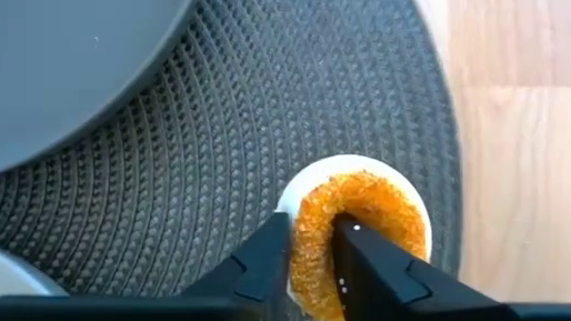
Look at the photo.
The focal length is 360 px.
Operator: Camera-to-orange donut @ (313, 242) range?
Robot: 10.5 centimeters
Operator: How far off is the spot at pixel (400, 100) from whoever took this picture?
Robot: 13.3 centimeters
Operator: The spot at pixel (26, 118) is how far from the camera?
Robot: 13.0 centimeters
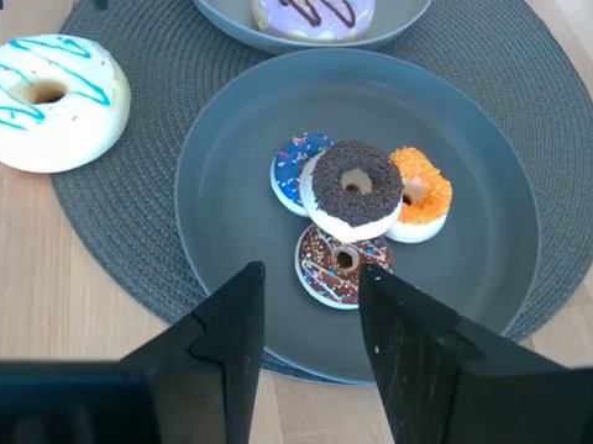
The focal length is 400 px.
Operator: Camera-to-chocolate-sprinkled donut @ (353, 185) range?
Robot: 19.2 centimeters
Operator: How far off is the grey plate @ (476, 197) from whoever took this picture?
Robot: 24.6 centimeters
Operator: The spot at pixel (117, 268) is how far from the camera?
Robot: 20.0 centimeters
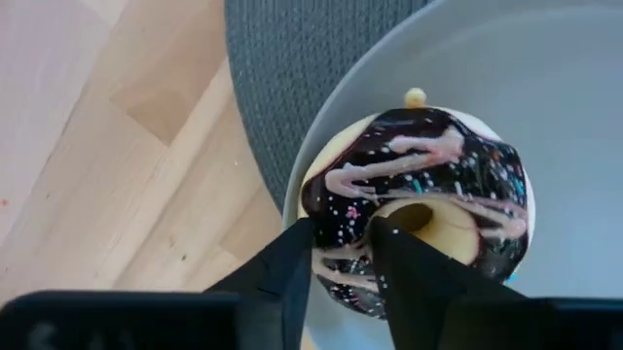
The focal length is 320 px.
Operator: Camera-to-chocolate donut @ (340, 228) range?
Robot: 10.6 centimeters
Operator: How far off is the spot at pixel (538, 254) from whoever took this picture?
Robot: 13.9 centimeters
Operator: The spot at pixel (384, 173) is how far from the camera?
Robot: 10.1 centimeters
